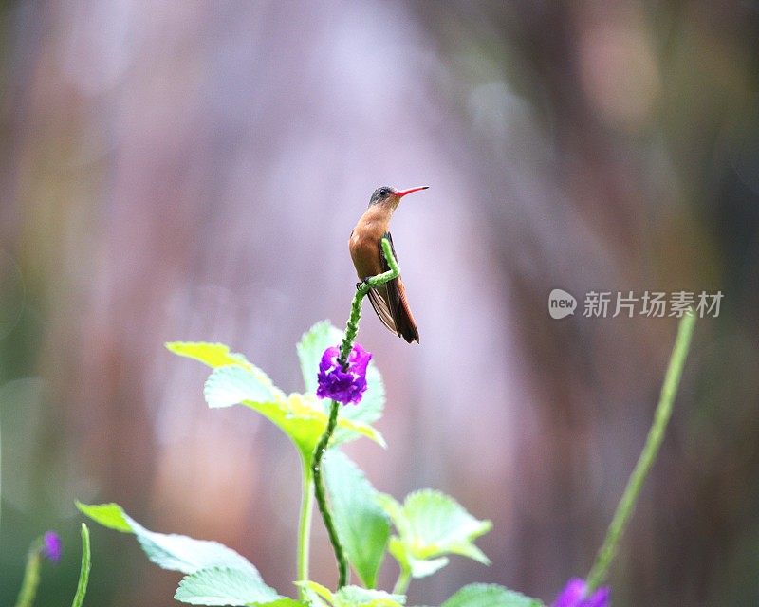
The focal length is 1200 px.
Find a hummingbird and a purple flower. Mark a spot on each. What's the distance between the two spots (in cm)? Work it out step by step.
Hummingbird: pixel (377, 260), depth: about 74.8 cm
Purple flower: pixel (342, 377), depth: about 64.3 cm
Difference in the image plane: about 6.9 cm
Depth difference = 74.8 - 64.3 = 10.5 cm
Straight-line distance = sqrt(difference in the image plane^2 + depth difference^2) = sqrt(6.9^2 + 10.5^2) = 12.6 cm
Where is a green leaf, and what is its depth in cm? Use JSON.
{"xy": [170, 543], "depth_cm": 76.2}
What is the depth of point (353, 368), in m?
0.653
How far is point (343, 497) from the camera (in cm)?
82.5
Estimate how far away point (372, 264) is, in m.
0.749
